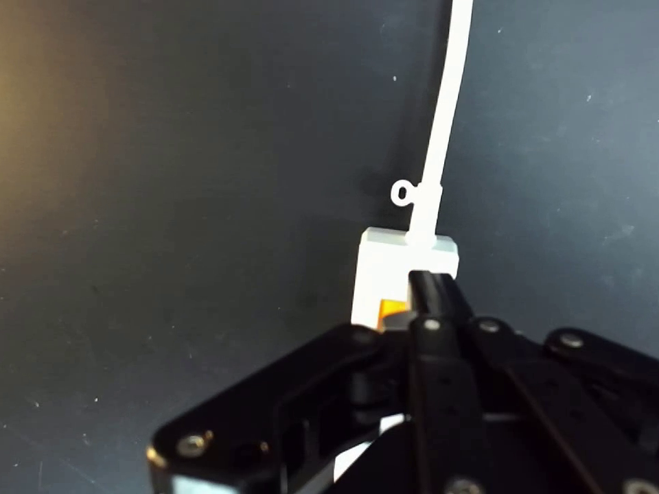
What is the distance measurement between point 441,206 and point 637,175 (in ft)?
0.331

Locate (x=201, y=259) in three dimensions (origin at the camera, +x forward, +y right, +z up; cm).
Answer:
(30.8, -7.8, -0.7)

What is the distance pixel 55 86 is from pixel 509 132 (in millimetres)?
256

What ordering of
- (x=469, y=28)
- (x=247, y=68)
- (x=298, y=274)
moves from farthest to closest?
1. (x=298, y=274)
2. (x=247, y=68)
3. (x=469, y=28)

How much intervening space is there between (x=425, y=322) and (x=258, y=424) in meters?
0.054

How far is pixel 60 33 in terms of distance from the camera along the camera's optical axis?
287mm

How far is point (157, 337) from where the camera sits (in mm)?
327

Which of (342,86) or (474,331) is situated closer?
(474,331)

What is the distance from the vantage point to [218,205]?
11.71 inches

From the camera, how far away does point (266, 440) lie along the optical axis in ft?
0.289

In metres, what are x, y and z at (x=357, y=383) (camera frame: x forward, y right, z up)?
(0.117, 0.007, -0.032)

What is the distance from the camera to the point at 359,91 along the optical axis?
26.9cm

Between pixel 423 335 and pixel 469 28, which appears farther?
pixel 469 28

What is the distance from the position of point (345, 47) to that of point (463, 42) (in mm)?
60

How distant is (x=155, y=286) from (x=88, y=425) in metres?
0.120

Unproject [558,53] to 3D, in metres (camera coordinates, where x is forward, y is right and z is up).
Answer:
(0.250, 0.115, 0.097)

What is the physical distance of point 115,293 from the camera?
0.323 m

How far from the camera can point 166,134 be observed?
0.957 feet

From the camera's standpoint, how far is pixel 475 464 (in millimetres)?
72

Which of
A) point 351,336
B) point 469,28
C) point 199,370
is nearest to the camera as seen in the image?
point 351,336

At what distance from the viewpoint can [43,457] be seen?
36.6 cm

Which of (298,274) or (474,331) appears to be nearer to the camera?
(474,331)
